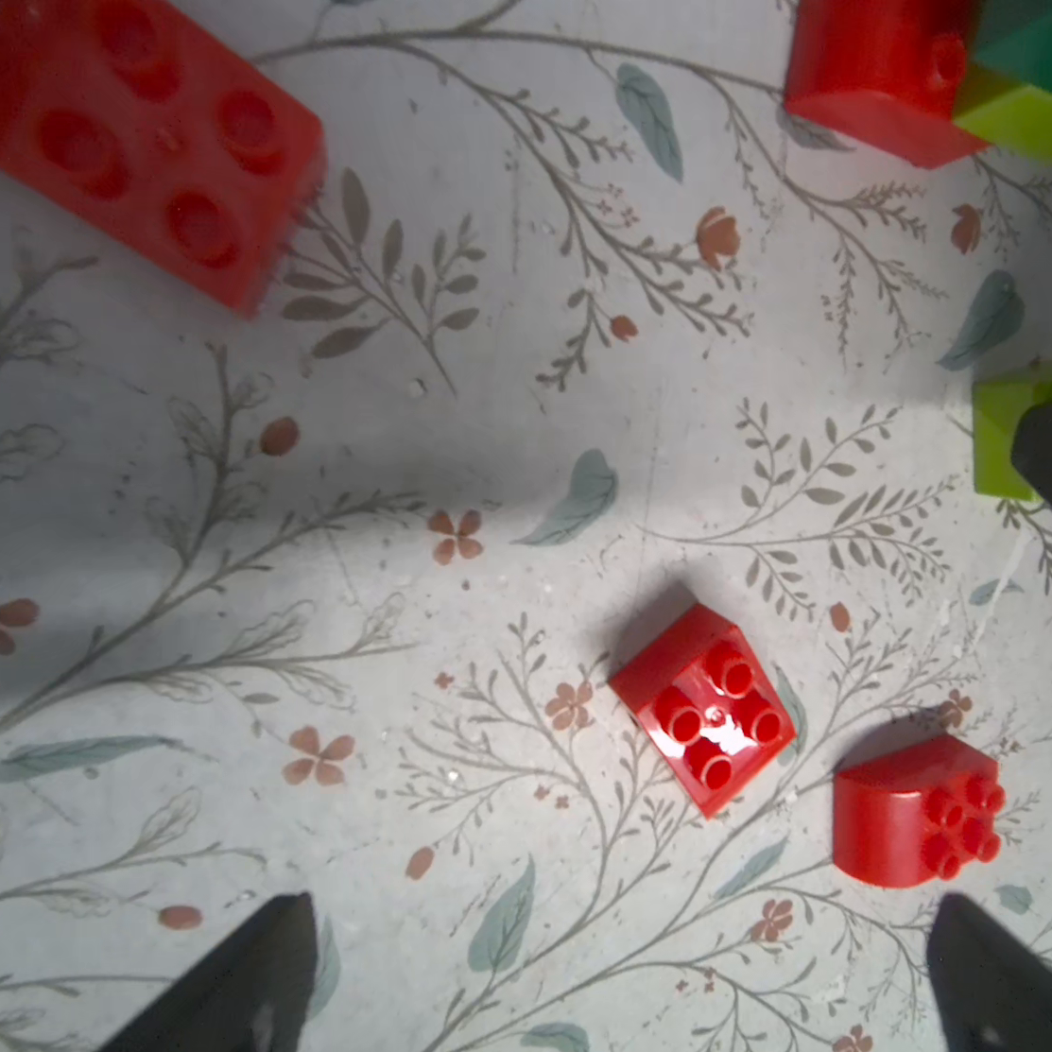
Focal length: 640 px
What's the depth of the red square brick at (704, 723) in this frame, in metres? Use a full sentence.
The estimated depth of the red square brick at (704, 723) from the camera is 0.148 m.
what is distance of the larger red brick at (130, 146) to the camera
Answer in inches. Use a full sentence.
Seen from the camera, the larger red brick at (130, 146) lies at a depth of 3.6 in.
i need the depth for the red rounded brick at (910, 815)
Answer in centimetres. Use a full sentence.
The camera is separated from the red rounded brick at (910, 815) by 18.9 cm.
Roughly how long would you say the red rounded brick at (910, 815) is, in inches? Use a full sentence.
End to end, the red rounded brick at (910, 815) spans about 2.1 in.
